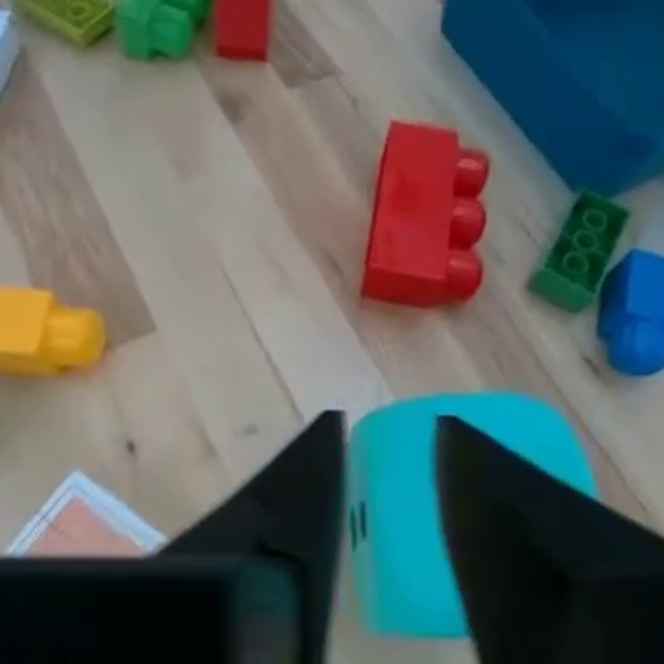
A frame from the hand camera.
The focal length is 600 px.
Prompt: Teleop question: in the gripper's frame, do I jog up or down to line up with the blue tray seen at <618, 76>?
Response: up

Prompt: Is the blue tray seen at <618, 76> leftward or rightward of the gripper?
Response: right

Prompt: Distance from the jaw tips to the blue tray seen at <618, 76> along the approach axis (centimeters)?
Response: 34.6 cm

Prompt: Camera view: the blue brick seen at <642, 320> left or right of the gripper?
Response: right

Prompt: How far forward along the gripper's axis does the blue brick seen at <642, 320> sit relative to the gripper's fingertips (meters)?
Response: 0.183 m

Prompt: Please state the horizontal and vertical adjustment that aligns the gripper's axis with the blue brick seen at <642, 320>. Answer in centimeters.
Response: right: 14.0 cm; down: 4.1 cm

